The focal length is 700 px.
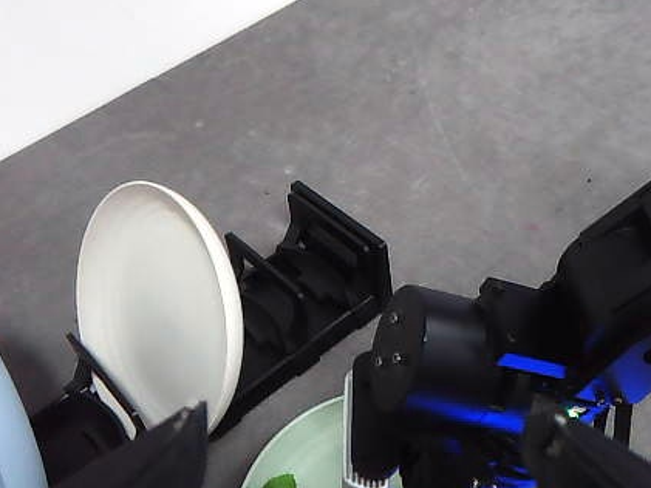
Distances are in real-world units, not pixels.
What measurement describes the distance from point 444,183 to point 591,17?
34.8 centimetres

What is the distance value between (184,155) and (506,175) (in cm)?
35.1

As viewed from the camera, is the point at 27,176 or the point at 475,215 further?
the point at 27,176

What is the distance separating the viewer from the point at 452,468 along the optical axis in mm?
345

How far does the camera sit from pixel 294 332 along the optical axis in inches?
22.98

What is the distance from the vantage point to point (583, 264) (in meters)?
0.316

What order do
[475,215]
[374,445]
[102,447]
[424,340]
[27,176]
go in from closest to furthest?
[424,340]
[374,445]
[102,447]
[475,215]
[27,176]

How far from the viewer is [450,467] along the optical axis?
34.5cm

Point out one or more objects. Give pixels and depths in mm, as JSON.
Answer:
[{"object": "cream-white plate", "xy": [160, 295], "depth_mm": 545}, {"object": "black plate rack", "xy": [303, 288], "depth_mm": 617}]

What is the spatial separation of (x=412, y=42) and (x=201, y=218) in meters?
0.512

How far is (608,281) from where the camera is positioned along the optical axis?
302mm

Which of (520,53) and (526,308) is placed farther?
(520,53)

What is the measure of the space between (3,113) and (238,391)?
469 millimetres

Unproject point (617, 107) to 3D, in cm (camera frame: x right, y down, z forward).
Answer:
(31.5, -14.8, 75.1)

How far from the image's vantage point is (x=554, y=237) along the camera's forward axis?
0.637 metres

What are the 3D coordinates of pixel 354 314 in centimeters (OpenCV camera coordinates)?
(2.5, 5.9, 58.7)

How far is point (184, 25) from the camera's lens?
913mm

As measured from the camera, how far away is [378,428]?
357 millimetres
